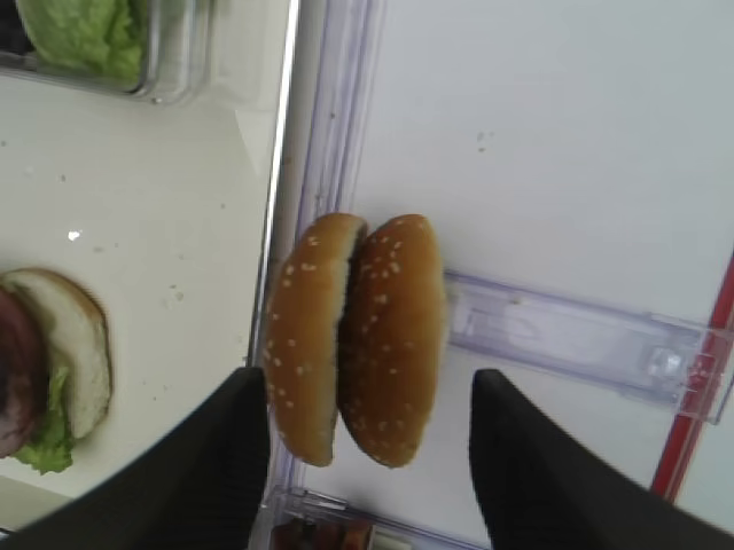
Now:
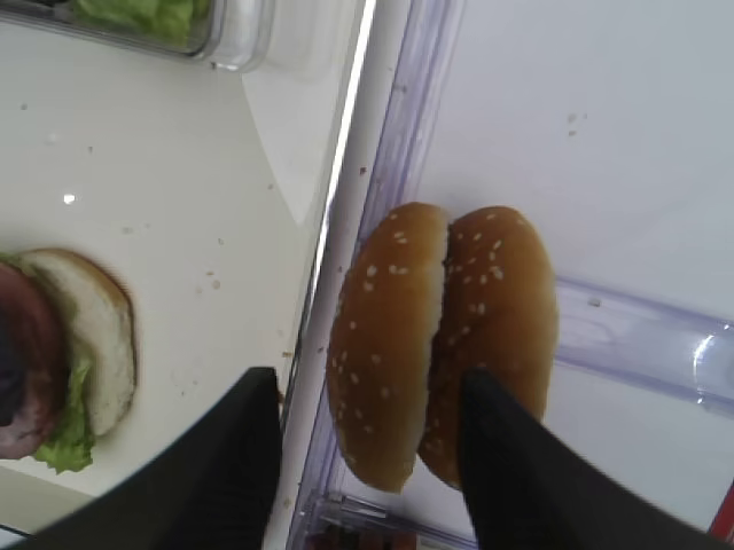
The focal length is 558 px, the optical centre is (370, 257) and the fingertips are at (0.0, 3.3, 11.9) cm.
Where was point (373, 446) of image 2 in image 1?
[294, 419]
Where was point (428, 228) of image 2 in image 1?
[337, 232]
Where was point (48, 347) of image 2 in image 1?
[29, 356]
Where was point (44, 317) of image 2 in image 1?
[25, 329]
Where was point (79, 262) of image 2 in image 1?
[57, 280]
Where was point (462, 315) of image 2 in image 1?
[370, 305]
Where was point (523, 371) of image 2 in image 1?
[416, 350]
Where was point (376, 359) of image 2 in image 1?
[292, 343]
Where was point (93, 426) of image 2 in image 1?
[72, 429]
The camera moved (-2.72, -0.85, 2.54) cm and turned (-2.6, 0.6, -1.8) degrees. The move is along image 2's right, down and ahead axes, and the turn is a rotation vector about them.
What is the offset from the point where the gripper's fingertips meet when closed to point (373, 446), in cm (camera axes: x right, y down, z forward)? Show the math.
Same point in image 1: (294, 419)
Lens distortion: small
Corrected for the turn = (294, 419) rotated by (2.6, -0.6, 1.8) degrees = (284, 390)
Shift in x = 284 - 373 = -89 px
Pixels from centre = 284 - 370 = -86 px
Depth = (focal length × move right - pixels from centre × move ahead) / shift = (558 × (-2.72) - (-86) × 2.54) / (-89) = (-1517.76 - (-218.44)) / (-89) = -1299.32 / (-89) = 14.6 cm
Right of the camera = (x - centre x) × depth / focal length = (373 - 370) × 14.6 / 558 = 0.1 cm
Down from the camera = (y - centre y) × depth / focal length = (446 - 257) × 14.6 / 558 = 4.9 cm
From the fingertips = (right, down, depth) - fingertips = (0.1, 4.9, 14.6) - (0.0, 3.3, 11.9) = (0.1, 1.6, 2.7) cm
Between the fingers? no
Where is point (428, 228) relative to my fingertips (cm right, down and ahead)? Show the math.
Same point in image 1: (337, 232)
Lens distortion: small
Corrected for the turn = (337, 232) rotated by (2.6, -0.6, 1.8) degrees = (332, 205)
Shift in x = 332 - 428 = -96 px
Pixels from centre = 332 - 370 = -38 px
Depth = (focal length × move right - pixels from centre × move ahead) / shift = (558 × (-2.72) - (-38) × 2.54) / (-96) = (-1517.76 - (-96.52)) / (-96) = -1421.24 / (-96) = 14.8 cm
Right of the camera = (x - centre x) × depth / focal length = (428 - 370) × 14.8 / 558 = 1.5 cm
Down from the camera = (y - centre y) × depth / focal length = (228 - 257) × 14.8 / 558 = -0.8 cm
From the fingertips = (right, down, depth) - fingertips = (1.5, -0.8, 14.8) - (0.0, 3.3, 11.9) = (1.5, -4.1, 2.9) cm
Between the fingers? no
